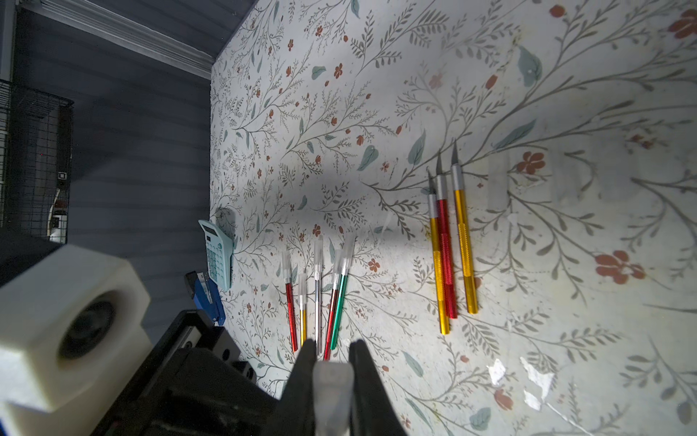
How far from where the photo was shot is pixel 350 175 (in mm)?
300

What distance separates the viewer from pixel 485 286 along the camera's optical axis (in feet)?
0.633

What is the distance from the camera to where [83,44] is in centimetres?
57.1

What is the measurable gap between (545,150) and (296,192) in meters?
0.298

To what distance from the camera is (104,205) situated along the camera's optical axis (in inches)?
22.40

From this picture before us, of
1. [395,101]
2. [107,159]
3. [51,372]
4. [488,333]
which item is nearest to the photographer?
[51,372]

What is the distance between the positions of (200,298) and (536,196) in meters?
0.667

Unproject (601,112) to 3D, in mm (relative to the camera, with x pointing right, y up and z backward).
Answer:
(163, 58, -150)

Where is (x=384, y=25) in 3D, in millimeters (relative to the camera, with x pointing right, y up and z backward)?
(52, 194, -269)

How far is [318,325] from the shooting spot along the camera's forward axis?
0.331 m

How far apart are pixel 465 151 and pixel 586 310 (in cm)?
12.8

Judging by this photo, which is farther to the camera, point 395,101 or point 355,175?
point 355,175

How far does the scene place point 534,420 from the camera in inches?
6.66

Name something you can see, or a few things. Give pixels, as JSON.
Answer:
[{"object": "clear cap", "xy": [331, 393]}]

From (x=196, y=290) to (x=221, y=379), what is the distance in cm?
58.0

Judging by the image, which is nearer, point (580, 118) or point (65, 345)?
point (65, 345)

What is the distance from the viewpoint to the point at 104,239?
567 mm

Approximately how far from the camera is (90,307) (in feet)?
0.244
